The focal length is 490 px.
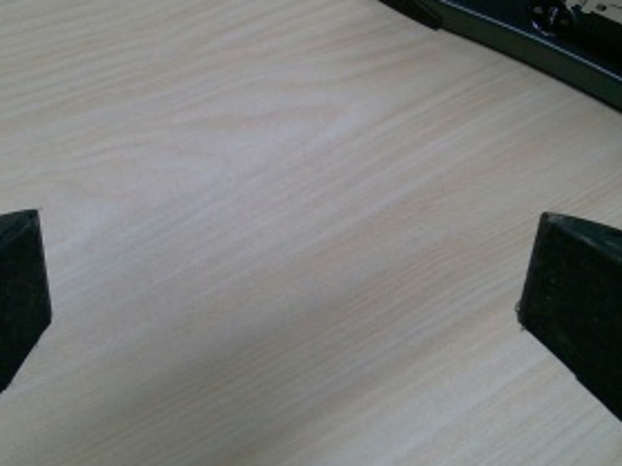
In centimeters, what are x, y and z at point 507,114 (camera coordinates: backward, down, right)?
(-24.3, -5.7, 9.3)

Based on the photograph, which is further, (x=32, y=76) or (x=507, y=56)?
(x=507, y=56)

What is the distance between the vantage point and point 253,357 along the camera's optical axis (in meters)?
0.17

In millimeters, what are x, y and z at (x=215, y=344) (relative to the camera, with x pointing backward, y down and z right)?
(-169, 40, -34)

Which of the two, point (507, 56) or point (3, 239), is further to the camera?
point (507, 56)

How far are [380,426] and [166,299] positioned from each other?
8.7 centimetres

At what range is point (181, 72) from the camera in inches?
8.32

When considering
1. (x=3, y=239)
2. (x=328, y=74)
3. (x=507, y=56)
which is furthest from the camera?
(x=507, y=56)

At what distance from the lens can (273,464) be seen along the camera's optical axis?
0.520 feet

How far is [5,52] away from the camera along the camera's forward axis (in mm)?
195

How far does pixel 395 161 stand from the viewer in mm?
218

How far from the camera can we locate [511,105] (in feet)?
0.81

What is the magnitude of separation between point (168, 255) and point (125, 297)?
22 millimetres

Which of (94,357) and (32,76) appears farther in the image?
(32,76)

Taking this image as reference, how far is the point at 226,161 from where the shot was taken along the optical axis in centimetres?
19.9

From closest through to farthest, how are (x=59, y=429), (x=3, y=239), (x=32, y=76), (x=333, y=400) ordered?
(x=3, y=239) → (x=59, y=429) → (x=333, y=400) → (x=32, y=76)

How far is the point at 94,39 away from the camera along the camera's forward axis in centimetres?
20.8

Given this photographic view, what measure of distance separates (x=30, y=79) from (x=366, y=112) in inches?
5.86

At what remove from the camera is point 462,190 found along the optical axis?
0.720 ft

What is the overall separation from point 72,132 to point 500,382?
193 millimetres

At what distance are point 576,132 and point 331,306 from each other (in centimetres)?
15.5

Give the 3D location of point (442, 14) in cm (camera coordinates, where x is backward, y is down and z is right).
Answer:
(-24.9, -10.9, 6.5)

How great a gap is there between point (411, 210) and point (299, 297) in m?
0.06
